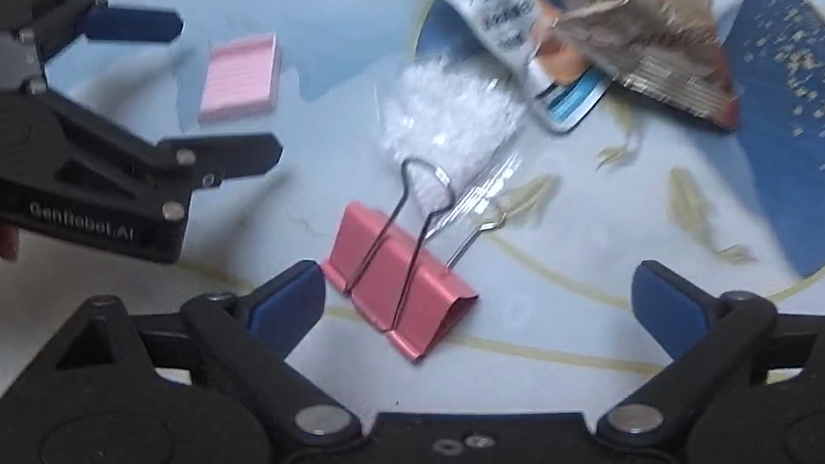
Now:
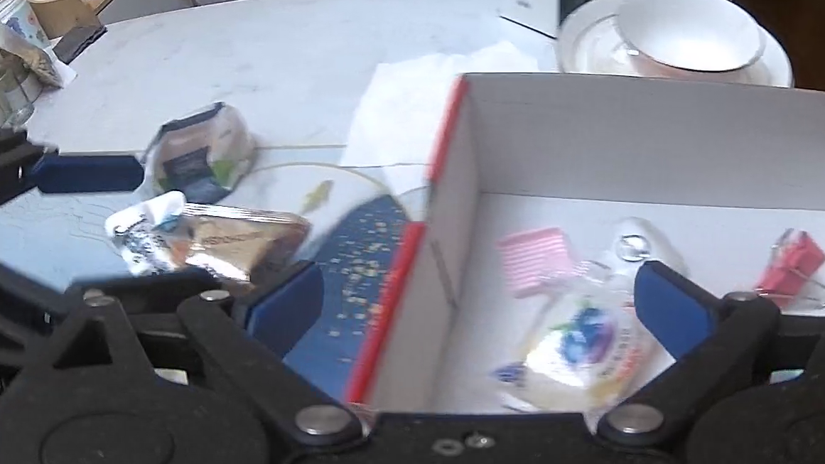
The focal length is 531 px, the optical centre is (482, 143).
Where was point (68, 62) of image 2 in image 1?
out of view
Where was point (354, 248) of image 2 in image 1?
[778, 32]
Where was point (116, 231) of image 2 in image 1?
out of view
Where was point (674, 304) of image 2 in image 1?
on the gripper
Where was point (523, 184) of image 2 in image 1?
out of view
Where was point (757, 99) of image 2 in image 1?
out of view
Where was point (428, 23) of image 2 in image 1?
out of view
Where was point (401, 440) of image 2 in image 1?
on the gripper
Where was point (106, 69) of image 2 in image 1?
out of view
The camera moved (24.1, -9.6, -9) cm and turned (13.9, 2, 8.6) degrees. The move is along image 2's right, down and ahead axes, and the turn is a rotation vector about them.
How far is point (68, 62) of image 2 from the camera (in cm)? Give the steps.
In image 1: out of view, so can't triangulate
Depth ≈ 65.2 cm
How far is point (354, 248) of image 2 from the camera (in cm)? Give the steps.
In image 1: (778, 32)
Lens distortion: too large to triangulate
Depth ≈ 36.7 cm
